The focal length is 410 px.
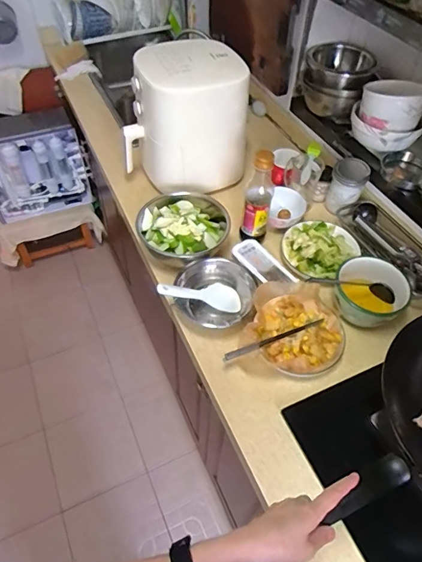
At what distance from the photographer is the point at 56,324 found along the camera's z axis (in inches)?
66.98

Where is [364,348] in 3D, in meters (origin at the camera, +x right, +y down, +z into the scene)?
(0.304, 0.134, 0.815)

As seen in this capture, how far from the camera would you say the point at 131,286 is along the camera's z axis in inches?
68.87

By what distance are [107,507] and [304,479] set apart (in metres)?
0.90

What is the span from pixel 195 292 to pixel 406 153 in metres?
0.63

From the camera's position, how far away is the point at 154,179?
1061 mm

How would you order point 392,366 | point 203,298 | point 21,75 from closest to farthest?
point 392,366
point 203,298
point 21,75

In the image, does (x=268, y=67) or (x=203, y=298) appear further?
(x=268, y=67)

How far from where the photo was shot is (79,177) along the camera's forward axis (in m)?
1.75

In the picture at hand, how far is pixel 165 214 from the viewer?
95.7 cm

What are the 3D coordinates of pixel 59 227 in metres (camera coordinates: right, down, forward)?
(-0.650, -0.230, 1.765)

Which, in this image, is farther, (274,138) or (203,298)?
(274,138)

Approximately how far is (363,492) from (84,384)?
1.23 m

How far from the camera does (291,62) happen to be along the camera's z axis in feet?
3.69

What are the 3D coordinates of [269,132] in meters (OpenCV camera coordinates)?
(0.197, -0.503, 1.388)

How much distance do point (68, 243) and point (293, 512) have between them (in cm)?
165.7

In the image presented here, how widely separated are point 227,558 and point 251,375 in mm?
383

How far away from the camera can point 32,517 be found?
1.28 metres

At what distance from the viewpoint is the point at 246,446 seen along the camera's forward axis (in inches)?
27.79

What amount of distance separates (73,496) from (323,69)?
1479 millimetres

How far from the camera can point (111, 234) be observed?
6.231 ft

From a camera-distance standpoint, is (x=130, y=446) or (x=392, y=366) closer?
(x=392, y=366)

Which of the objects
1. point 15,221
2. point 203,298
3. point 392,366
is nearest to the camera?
point 392,366
